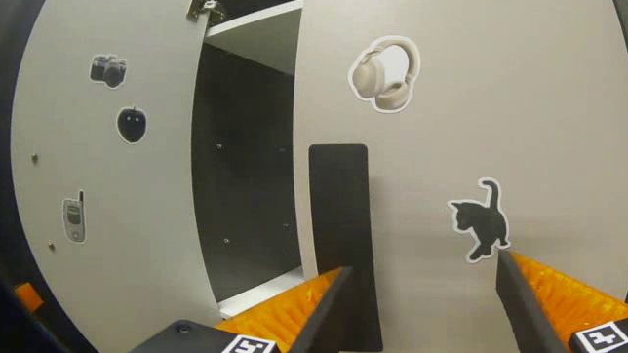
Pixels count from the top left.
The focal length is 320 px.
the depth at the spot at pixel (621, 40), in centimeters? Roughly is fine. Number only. 12
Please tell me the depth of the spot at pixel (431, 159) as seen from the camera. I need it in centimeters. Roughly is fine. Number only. 20
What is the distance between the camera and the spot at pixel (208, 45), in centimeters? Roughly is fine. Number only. 43
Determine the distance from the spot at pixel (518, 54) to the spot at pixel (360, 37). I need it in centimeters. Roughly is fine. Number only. 12
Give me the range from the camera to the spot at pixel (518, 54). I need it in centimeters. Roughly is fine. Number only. 17
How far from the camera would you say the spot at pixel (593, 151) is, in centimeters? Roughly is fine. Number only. 15
